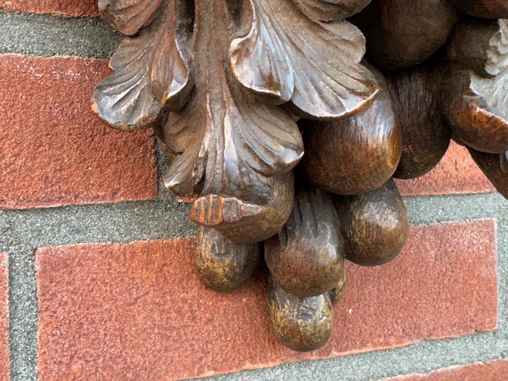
Query: What gripper opening do I need for the rounded carved wood knob at (355, 147)?
[1] 4.2cm [2] 7.2cm [3] 12.5cm [4] 21.6cm
Result: [1]
Query: How much length does the red brick at (232, 331) have?
[1] 37.6cm [2] 20.3cm
Result: [2]
Query: depth of the red brick at (232, 331)
[1] 97.0cm [2] 48.8cm [3] 68.8cm [4] 136.7cm
Result: [2]
